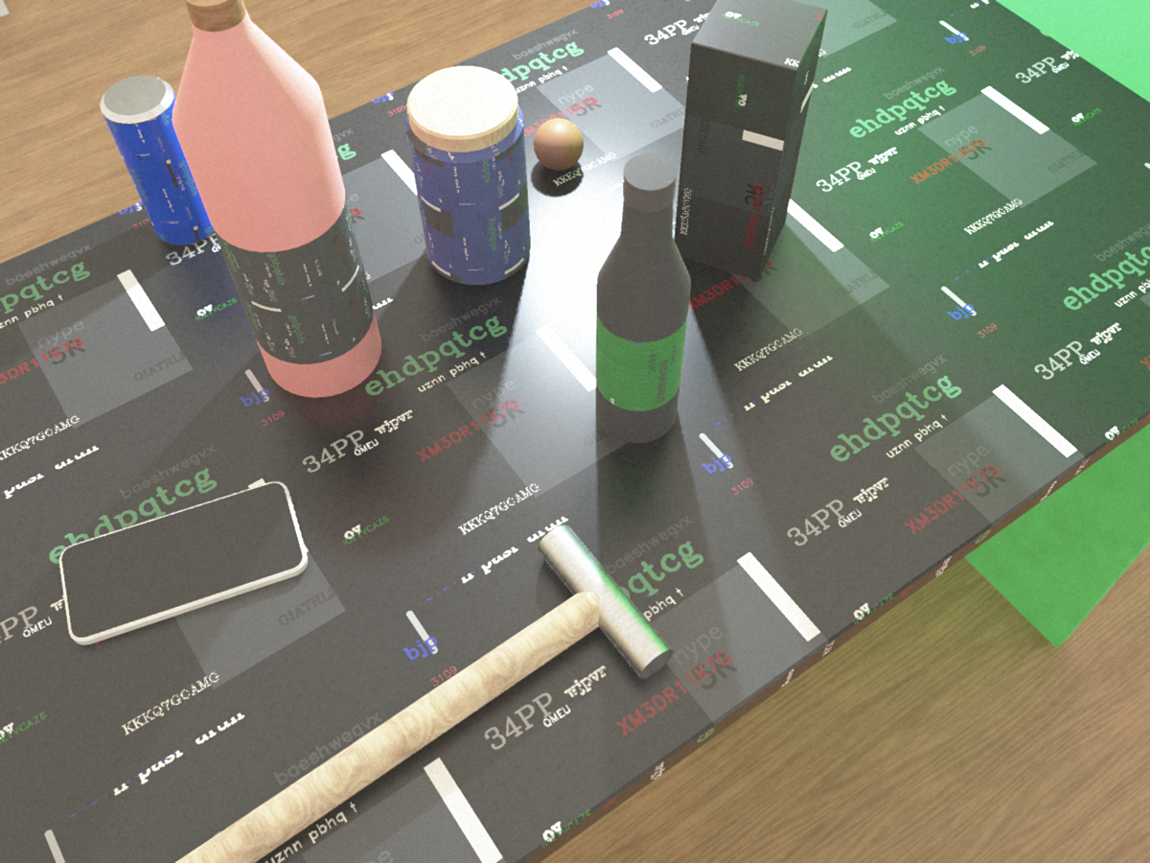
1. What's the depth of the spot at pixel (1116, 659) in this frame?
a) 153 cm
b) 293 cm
a) 153 cm
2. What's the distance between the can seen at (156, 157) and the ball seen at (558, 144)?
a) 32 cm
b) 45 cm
a) 32 cm
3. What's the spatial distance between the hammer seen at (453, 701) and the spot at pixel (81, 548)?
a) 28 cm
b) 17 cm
a) 28 cm
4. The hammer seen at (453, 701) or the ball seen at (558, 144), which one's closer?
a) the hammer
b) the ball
a) the hammer
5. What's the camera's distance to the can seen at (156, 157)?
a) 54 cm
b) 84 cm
b) 84 cm
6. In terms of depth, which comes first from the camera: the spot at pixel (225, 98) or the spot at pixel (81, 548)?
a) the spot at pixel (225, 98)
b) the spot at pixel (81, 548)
a) the spot at pixel (225, 98)
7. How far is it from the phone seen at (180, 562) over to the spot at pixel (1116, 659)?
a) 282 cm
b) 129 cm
b) 129 cm
